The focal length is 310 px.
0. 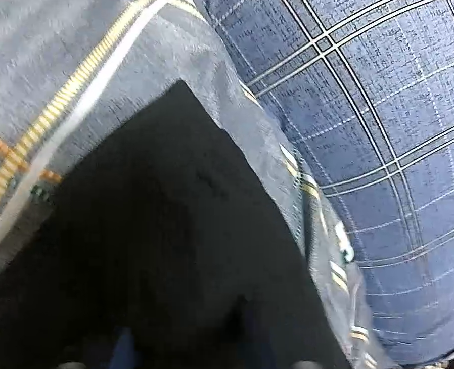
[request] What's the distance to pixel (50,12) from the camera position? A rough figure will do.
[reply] approximately 5 inches
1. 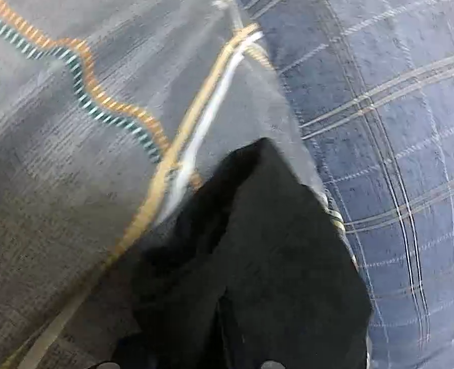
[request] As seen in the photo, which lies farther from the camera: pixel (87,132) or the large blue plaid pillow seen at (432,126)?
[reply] the large blue plaid pillow seen at (432,126)
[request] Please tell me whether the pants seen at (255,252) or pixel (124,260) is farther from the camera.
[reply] the pants seen at (255,252)
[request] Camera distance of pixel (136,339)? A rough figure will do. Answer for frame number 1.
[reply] approximately 3 inches
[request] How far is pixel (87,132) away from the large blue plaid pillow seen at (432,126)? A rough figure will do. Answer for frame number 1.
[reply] approximately 15 inches
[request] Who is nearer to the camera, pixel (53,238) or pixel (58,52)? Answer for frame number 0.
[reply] pixel (53,238)
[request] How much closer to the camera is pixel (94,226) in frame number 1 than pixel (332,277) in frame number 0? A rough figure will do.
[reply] 9 inches
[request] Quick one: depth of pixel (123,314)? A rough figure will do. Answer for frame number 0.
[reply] approximately 4 inches
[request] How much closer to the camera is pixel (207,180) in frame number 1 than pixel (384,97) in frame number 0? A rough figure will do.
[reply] 4 inches
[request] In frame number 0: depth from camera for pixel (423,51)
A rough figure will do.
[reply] approximately 9 inches
